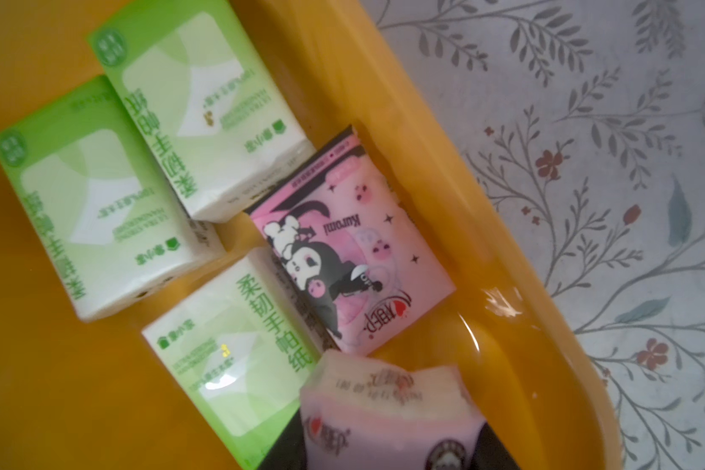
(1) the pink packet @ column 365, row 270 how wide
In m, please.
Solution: It measures about 0.050 metres.
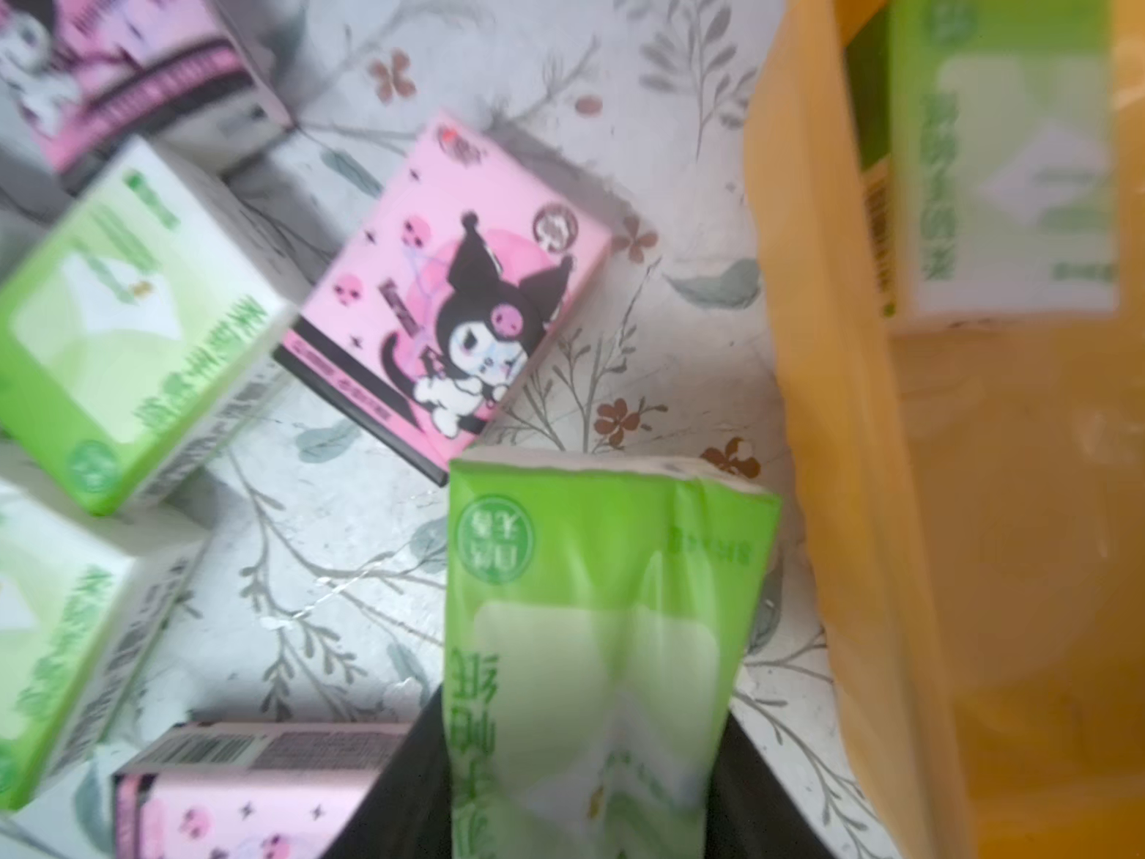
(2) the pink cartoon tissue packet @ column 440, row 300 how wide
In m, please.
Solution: It measures about 0.052 metres.
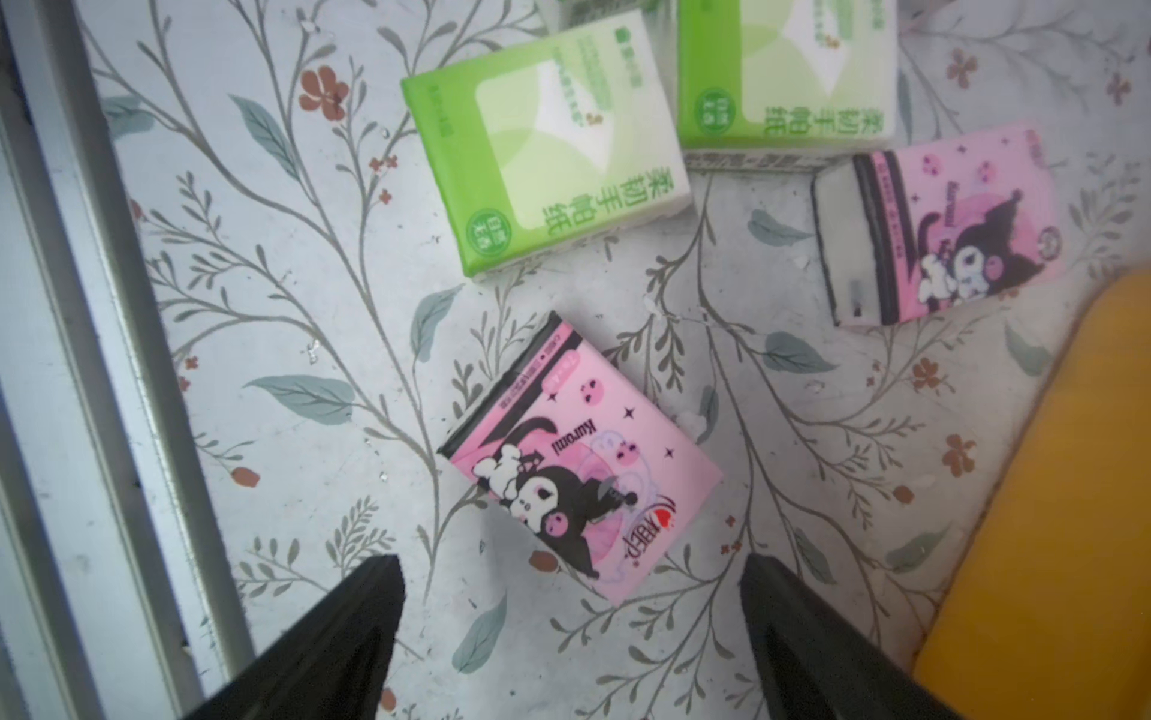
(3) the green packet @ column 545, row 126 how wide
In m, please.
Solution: It measures about 0.070 metres.
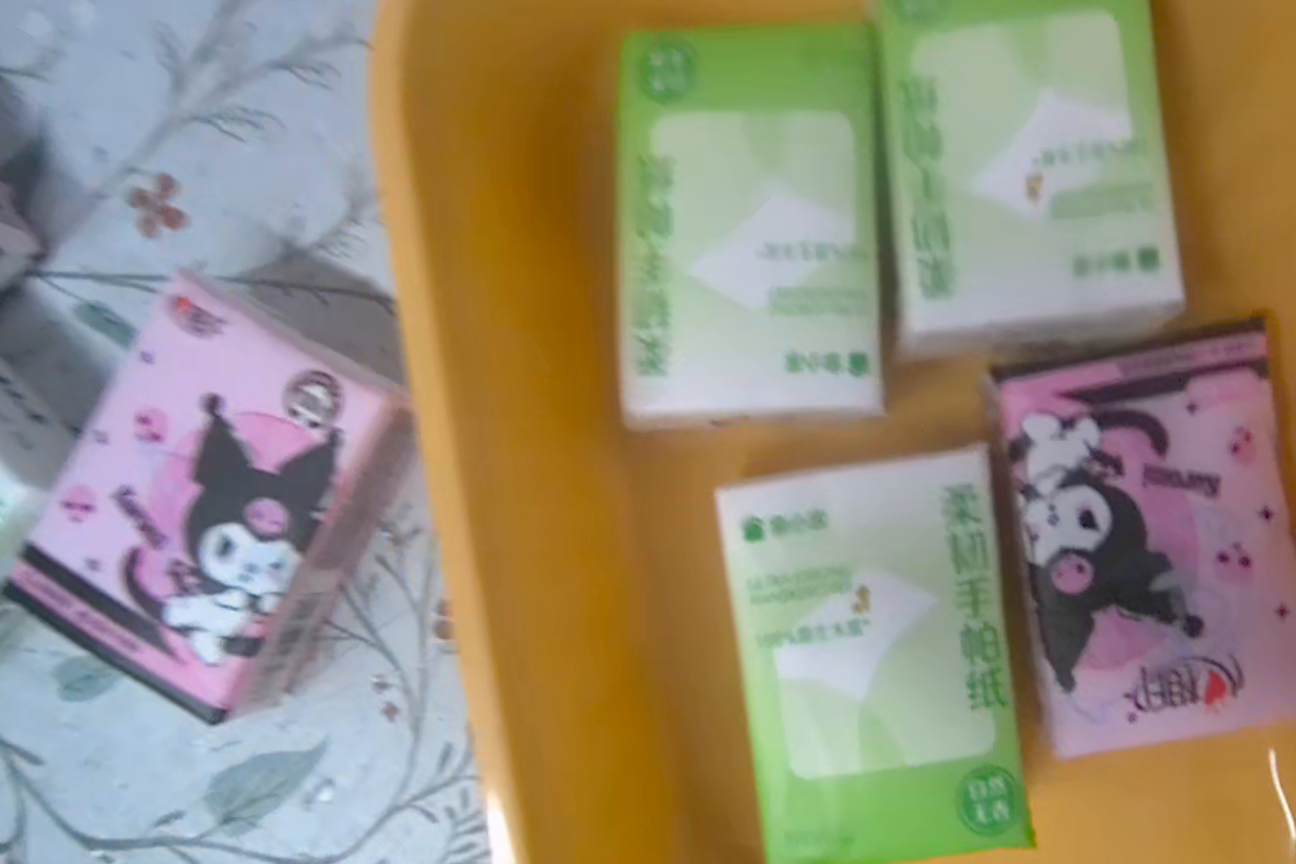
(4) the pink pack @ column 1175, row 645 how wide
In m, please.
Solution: It measures about 0.051 metres.
